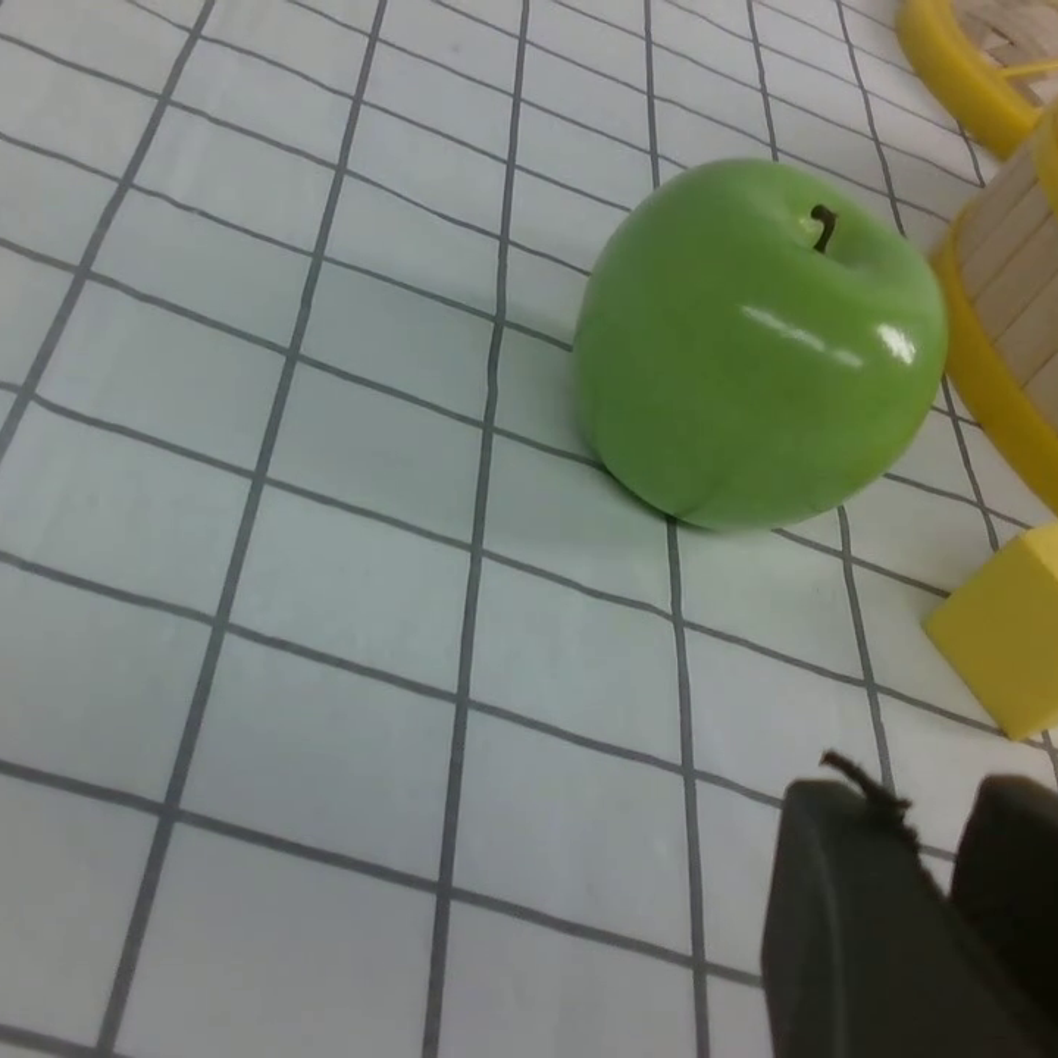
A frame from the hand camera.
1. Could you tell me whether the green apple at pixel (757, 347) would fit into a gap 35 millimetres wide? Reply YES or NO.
NO.
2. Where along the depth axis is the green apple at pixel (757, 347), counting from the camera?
~10.6 inches.
